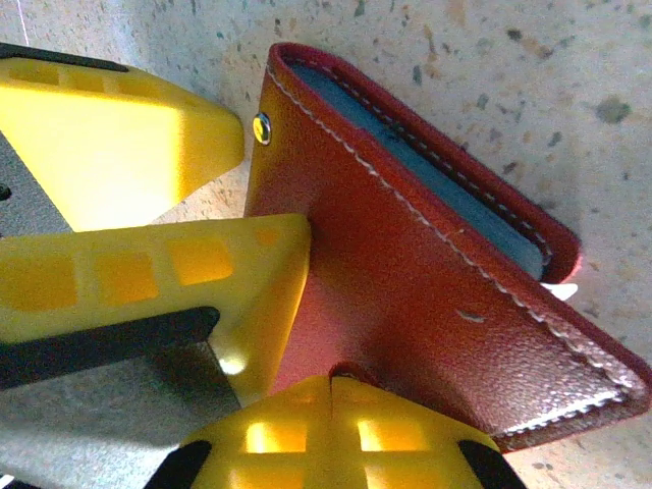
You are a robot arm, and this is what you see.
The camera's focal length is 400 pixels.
Estimate the camera's range to point x=449, y=104.
A: 26 centimeters
B: 7 centimeters
C: 52 centimeters
D: 13 centimeters
Answer:
B
Which is the far one, point x=73, y=227 or point x=283, y=333?
A: point x=283, y=333
B: point x=73, y=227
Answer:
B
How far is point x=294, y=406 away from point x=397, y=214?
A: 4 centimeters
B: 6 centimeters
Answer:
A
